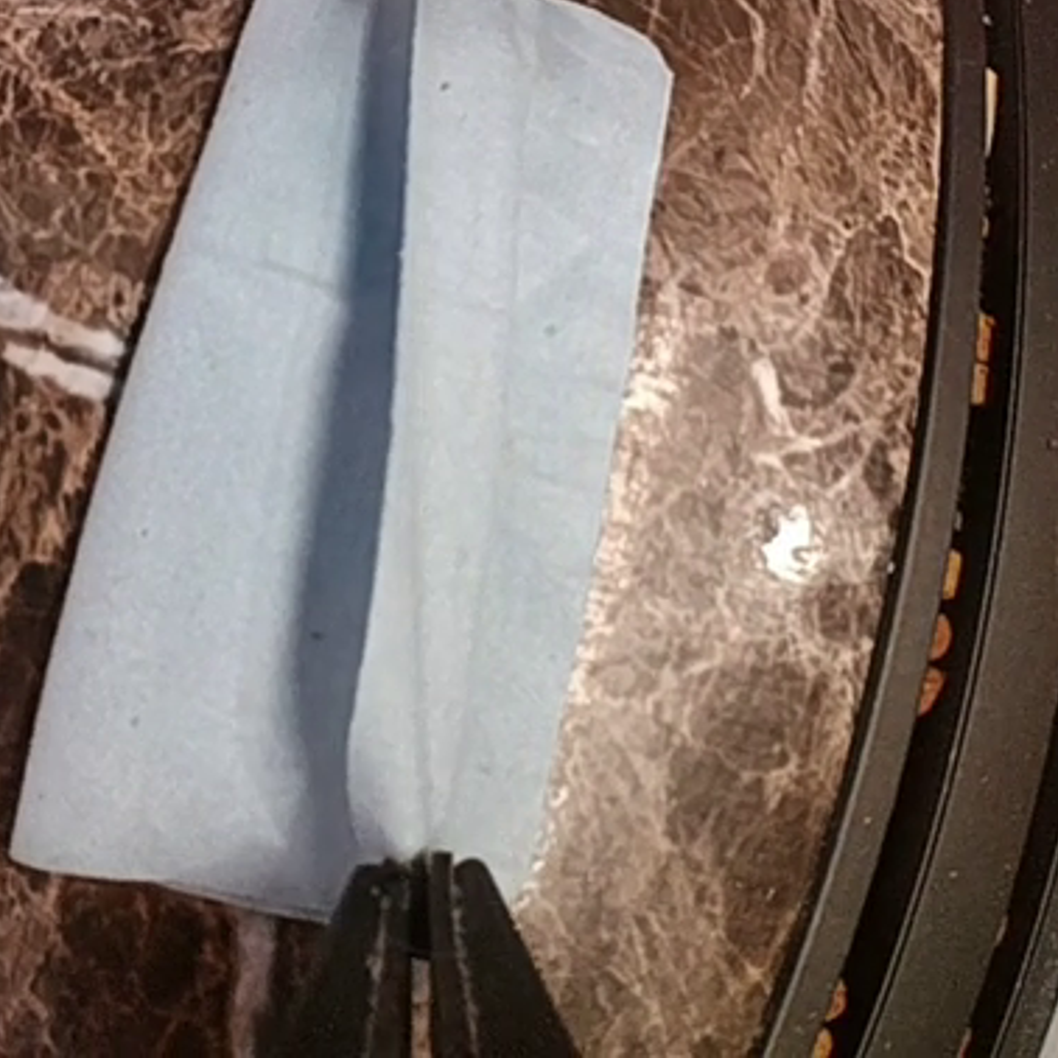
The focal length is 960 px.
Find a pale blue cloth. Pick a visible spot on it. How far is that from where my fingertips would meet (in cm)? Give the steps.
Where the fingertips would meet: at (421, 898), depth ~ 9.2 cm
Pale blue cloth: at (326, 608), depth ~ 11.0 cm
Forward = object depth - fingertip depth = 11.0 - 9.2 = 1.8 cm
Right of the fingertips ~ -1.1 cm
Down from the fingertips ~ -2.8 cm
Distance = sqrt(forward**2 + right**2 + down**2) = sqrt(1.8**2 + (-1.1)**2 + (-2.8)**2) = 3.5 cm
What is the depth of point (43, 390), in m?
0.116
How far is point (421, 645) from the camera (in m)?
0.110
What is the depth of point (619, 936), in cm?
10.8
